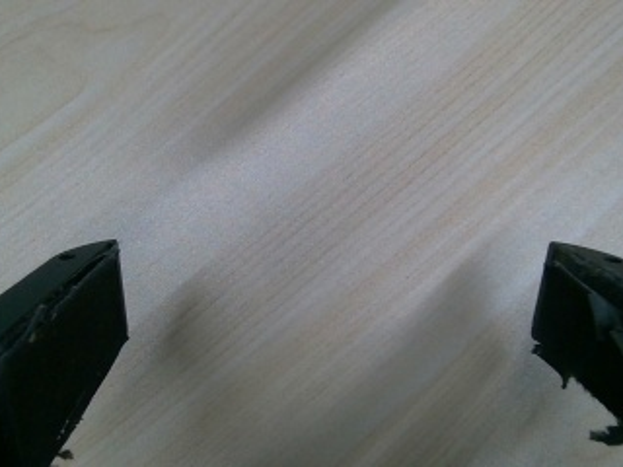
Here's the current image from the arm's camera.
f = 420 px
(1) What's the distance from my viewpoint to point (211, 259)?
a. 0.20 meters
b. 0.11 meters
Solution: b. 0.11 meters
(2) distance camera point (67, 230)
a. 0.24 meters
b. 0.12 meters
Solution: b. 0.12 meters
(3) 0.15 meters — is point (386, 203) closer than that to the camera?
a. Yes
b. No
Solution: a. Yes
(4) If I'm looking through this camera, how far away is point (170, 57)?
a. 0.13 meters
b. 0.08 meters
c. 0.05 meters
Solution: a. 0.13 meters
